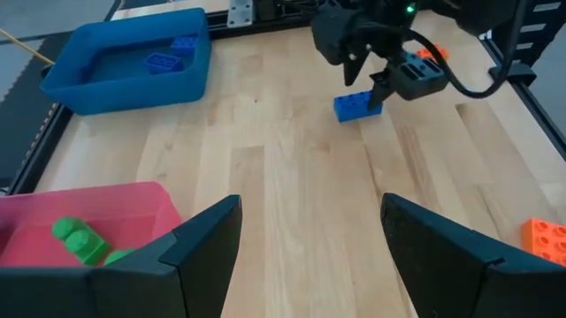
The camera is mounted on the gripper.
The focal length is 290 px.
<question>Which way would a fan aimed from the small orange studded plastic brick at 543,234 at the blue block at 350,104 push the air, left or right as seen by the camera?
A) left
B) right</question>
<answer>A</answer>
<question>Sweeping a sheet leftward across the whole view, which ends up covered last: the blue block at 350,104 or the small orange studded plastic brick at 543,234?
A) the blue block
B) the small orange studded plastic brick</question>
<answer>A</answer>
